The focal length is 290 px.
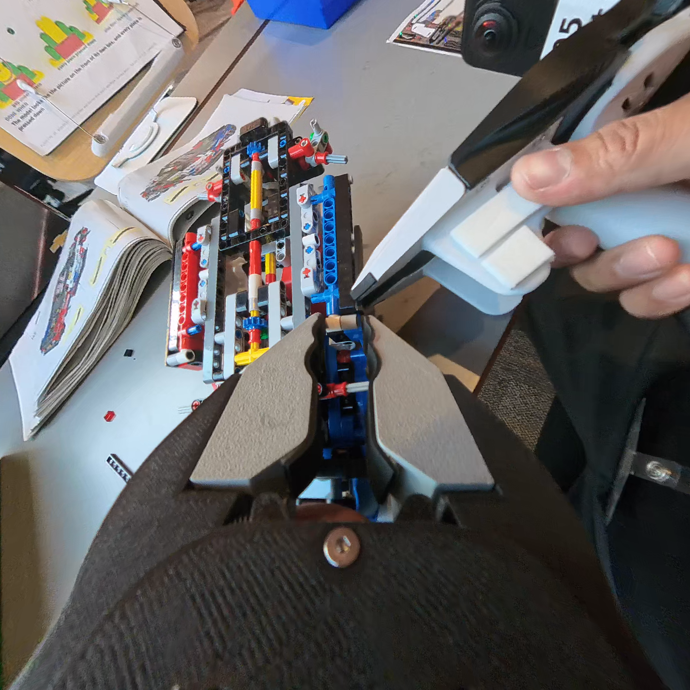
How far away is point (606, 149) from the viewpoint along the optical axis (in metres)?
0.09

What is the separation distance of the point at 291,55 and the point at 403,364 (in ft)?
1.84

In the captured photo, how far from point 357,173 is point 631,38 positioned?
213 millimetres

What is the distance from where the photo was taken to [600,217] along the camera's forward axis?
4.63 inches

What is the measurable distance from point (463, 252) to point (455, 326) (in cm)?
7.8

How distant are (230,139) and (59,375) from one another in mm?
367

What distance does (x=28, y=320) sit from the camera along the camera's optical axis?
453mm

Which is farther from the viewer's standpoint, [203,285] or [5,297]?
[5,297]

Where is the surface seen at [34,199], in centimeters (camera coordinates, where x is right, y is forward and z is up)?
(-45.6, 42.6, 21.3)

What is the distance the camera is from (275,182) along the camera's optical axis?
20.6 centimetres

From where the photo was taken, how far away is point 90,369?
0.33 metres

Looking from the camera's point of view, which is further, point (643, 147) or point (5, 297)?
point (5, 297)

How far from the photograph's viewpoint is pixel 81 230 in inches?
14.78

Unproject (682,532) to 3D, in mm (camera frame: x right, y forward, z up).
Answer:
(183, 157, -102)

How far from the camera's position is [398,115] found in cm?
28.9

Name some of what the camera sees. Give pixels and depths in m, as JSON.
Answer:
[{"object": "printed instruction sheet", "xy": [86, 63], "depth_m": 0.390}]

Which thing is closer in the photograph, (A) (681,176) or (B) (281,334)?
(A) (681,176)

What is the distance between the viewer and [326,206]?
0.559 ft
